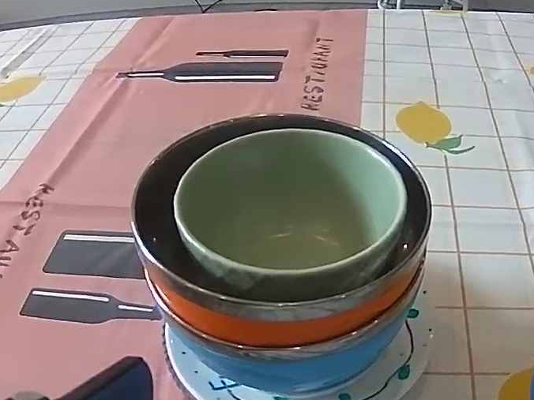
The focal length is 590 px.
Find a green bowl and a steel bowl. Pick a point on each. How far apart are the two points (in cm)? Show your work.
Green bowl: at (280, 213), depth ≈ 28.1 cm
Steel bowl: at (324, 319), depth ≈ 21.8 cm
Difference across the image ≈ 4.6 cm
Depth difference = 28.1 − 21.8 = 6.3 cm
Total distance = √(difference across the image² + depth difference²) = √(4.6² + 6.3²) = 7.8 cm
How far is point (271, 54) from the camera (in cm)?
61.9
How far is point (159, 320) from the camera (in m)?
0.345
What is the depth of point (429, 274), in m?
0.378
